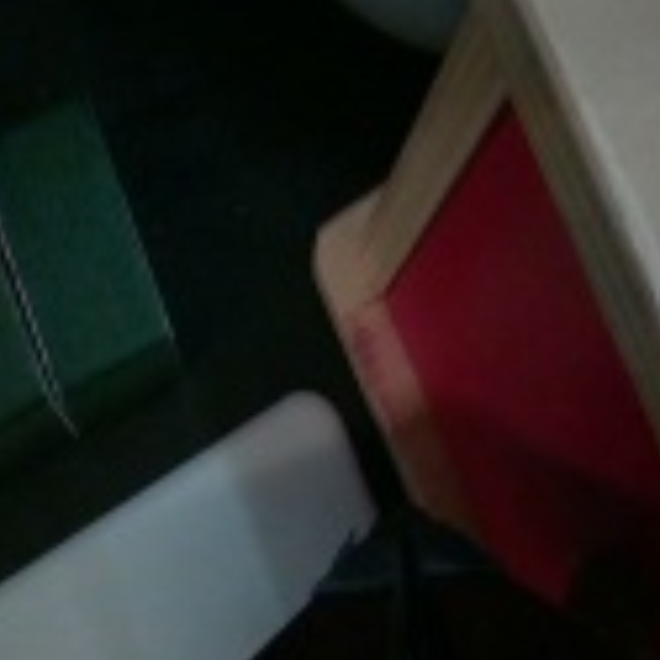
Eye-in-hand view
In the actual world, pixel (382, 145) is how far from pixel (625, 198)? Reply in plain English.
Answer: The distance of pixel (382, 145) from pixel (625, 198) is about 4.5 inches.
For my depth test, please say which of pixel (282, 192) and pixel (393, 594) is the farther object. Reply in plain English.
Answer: Of pixel (282, 192) and pixel (393, 594), the more distant from the viewpoint is pixel (282, 192).
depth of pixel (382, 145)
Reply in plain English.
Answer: Judging by eye, pixel (382, 145) is 7.3 inches from the camera.
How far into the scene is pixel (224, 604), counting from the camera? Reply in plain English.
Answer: From the lens, pixel (224, 604) is about 6.3 inches away.
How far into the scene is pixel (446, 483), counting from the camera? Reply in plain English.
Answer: The range from the camera to pixel (446, 483) is 6.5 inches.
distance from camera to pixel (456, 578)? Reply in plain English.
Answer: From the lens, pixel (456, 578) is about 4.4 inches away.
